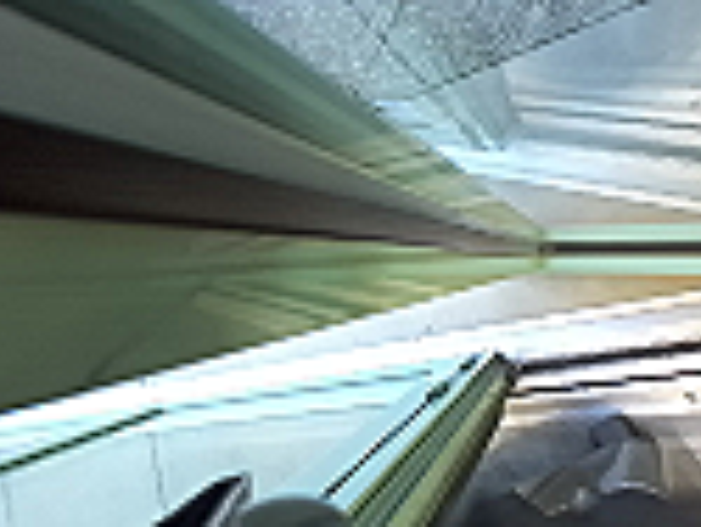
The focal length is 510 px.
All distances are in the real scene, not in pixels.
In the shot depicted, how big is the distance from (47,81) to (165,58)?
0.04 metres

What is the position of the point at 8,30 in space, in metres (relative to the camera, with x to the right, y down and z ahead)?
(-0.070, -0.048, 0.101)

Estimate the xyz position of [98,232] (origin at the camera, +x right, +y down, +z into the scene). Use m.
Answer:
(-0.068, -0.008, 0.135)

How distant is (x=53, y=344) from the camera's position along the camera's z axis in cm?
12.9

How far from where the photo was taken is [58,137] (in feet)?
0.38

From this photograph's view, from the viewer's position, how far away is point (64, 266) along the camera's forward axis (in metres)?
0.13

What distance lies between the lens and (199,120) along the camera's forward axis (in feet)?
0.49

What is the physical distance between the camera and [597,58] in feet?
3.36

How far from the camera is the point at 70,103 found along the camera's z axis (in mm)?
116

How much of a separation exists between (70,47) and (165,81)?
29mm

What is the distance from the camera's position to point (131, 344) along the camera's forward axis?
15.2cm

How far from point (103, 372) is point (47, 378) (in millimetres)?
17

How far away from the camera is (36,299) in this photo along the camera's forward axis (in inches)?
4.91

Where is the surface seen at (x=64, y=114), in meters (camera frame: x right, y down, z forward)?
(-0.066, -0.035, 0.116)

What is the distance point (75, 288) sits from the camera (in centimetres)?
13.5

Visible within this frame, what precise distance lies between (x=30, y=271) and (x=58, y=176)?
2.5 cm

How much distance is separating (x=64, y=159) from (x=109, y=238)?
0.090 ft

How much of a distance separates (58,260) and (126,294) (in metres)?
0.03
